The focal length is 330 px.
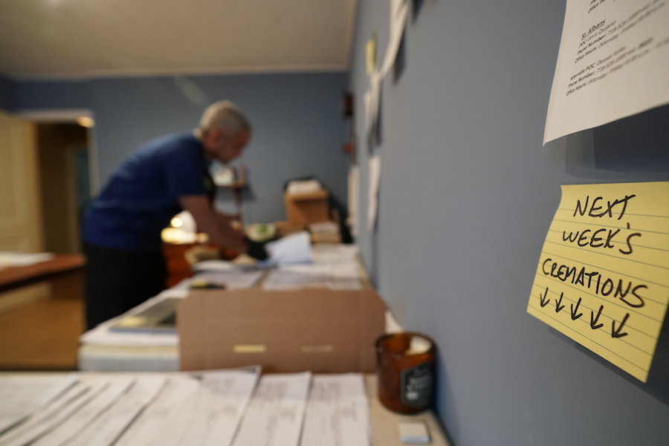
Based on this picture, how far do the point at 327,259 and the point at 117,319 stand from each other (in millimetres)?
988

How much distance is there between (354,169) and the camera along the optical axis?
87.7 inches

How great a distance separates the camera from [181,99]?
3.38 meters

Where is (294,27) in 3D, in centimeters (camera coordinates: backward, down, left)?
(-251, -148, 30)

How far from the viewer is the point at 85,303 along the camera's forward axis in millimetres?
1433

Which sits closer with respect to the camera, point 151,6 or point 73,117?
point 151,6

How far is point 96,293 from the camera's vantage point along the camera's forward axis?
1387 mm

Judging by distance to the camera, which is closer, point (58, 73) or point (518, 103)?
point (518, 103)

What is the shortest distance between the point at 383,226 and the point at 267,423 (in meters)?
0.65

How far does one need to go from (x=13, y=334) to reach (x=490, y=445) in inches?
158

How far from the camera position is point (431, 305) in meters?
0.56

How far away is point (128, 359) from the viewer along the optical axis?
0.70 meters

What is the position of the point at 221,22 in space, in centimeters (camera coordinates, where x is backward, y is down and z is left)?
(-239, -145, 82)

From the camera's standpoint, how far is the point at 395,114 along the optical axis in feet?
2.64

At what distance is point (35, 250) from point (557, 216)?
510 centimetres

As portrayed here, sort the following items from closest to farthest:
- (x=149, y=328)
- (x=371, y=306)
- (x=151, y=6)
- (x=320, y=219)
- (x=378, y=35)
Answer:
(x=371, y=306) < (x=149, y=328) < (x=378, y=35) < (x=151, y=6) < (x=320, y=219)

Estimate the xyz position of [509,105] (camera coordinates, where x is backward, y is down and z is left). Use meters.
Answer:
(-0.30, -0.11, -0.16)

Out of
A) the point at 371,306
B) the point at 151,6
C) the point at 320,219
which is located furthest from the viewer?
the point at 320,219

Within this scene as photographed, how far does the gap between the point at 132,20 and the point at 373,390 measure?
9.58 feet

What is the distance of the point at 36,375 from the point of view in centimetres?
66

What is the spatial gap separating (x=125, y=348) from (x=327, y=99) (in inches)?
121

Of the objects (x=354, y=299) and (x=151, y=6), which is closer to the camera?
(x=354, y=299)

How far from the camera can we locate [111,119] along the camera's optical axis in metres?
3.40
